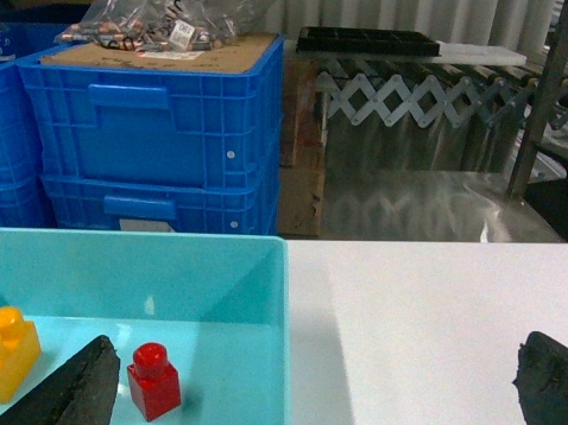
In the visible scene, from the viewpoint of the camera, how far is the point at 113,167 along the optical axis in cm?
66.6

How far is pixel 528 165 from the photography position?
1.377 metres

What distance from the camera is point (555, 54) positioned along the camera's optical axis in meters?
1.237

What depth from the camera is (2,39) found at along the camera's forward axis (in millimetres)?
883

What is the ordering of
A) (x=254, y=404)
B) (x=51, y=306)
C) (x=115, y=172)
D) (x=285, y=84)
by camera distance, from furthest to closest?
(x=285, y=84) → (x=115, y=172) → (x=51, y=306) → (x=254, y=404)

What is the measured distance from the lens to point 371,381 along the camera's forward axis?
1.398 ft

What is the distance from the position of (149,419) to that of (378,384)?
0.655 ft

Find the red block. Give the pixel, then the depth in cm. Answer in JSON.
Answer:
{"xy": [152, 381], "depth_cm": 36.0}

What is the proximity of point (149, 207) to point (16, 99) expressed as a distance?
225 mm

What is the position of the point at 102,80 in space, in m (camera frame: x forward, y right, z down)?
(0.609, -0.233, -0.170)

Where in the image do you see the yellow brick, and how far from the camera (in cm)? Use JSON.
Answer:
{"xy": [1, 353], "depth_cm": 36.8}

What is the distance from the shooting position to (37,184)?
2.257 ft

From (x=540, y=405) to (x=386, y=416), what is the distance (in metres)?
0.333

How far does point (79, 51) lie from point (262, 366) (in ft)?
1.814

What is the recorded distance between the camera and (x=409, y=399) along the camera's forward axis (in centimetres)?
41.2

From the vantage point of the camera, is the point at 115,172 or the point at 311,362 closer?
the point at 311,362

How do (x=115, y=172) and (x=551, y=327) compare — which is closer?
(x=551, y=327)

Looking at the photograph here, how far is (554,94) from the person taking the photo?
1.284 meters

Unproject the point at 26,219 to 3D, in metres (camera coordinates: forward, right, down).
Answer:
(0.685, -0.377, 0.010)
